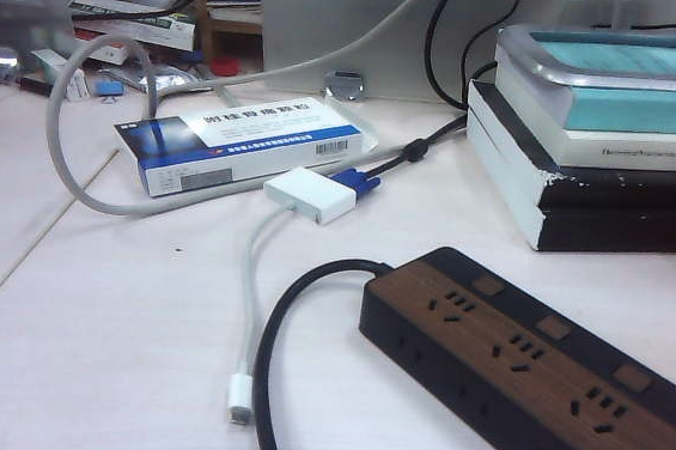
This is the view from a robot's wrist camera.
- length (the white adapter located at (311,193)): 0.063 m
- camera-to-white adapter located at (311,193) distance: 0.405 m
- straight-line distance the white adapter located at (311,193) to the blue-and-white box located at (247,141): 0.089 m
